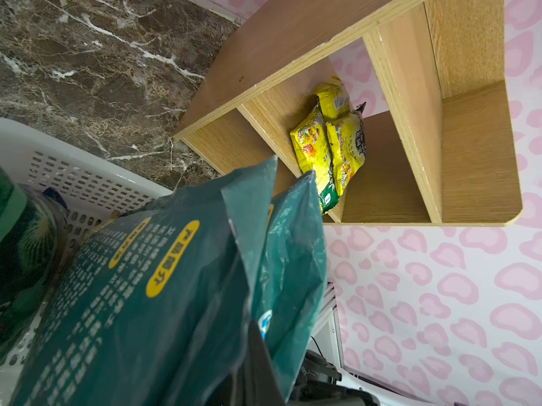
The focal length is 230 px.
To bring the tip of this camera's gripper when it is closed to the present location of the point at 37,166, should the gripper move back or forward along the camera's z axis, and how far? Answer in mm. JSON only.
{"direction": "forward", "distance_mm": 105}

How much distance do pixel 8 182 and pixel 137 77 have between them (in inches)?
11.89

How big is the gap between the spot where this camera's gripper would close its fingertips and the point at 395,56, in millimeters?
235

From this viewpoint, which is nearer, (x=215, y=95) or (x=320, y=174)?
(x=215, y=95)

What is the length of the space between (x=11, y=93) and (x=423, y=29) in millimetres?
536

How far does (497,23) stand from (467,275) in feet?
1.60

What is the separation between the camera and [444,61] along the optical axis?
413 mm

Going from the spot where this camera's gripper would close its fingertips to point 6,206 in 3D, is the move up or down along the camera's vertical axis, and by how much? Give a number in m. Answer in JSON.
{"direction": "up", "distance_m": 0.049}

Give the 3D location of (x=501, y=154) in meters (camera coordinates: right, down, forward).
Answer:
(0.341, -0.069, 0.389)

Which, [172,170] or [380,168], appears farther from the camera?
[380,168]

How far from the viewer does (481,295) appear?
0.59 meters

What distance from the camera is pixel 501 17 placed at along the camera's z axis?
354 millimetres

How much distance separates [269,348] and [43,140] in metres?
0.24

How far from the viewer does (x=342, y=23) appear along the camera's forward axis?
200 mm

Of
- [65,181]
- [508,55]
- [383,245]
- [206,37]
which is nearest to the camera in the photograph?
[65,181]

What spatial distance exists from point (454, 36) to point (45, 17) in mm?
577

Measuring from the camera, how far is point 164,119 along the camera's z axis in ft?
1.22

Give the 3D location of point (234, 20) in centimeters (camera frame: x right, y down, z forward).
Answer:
(-8.7, -39.8, 52.2)

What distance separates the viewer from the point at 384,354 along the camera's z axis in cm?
77.0

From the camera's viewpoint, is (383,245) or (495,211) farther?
(383,245)

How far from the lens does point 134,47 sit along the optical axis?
342mm

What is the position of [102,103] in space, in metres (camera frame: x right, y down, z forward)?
(-0.246, -0.136, 0.303)

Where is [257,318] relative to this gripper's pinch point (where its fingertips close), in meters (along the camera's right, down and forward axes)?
(0.005, 0.005, 0.021)

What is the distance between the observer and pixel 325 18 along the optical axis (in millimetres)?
224

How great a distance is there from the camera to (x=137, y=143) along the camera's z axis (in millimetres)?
336

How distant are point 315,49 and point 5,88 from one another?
0.35 meters

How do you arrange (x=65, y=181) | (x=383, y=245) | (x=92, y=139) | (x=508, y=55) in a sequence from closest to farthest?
(x=65, y=181) < (x=92, y=139) < (x=508, y=55) < (x=383, y=245)
